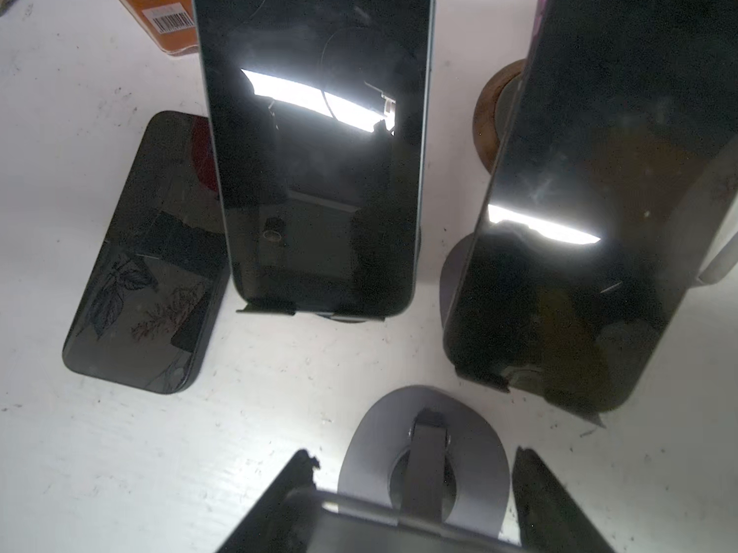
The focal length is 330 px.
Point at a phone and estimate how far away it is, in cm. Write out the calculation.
Position in the image: (314, 56)
Edges: (215, 152), (422, 152)
Apparent size = 422 - 215 = 207 px
Actual size ~ 7.0 cm
Distance from the camera = focal length * actual size / apparent size = 330 * 7.0 / 207 = 11.2 cm
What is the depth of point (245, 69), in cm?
10.4
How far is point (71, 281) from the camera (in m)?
0.190
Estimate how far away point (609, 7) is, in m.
0.091
